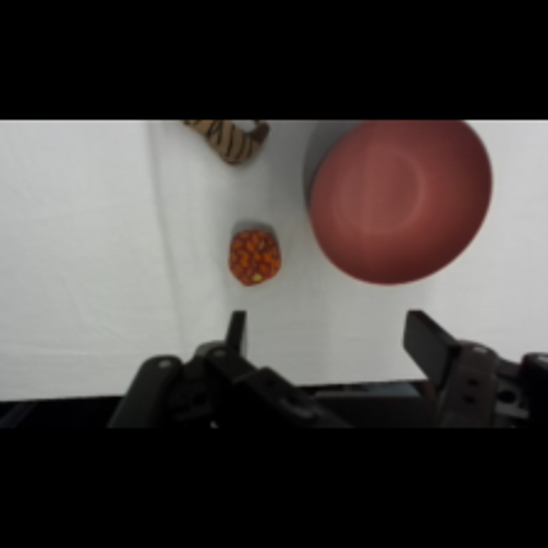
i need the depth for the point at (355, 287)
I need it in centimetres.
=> 39.1 centimetres.
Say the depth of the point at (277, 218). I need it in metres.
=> 0.358 metres.
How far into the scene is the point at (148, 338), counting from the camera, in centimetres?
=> 42.6 centimetres.
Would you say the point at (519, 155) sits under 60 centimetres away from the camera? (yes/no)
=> Yes.
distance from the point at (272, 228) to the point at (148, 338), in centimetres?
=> 24.2 centimetres.
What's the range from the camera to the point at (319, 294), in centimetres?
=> 39.6 centimetres.
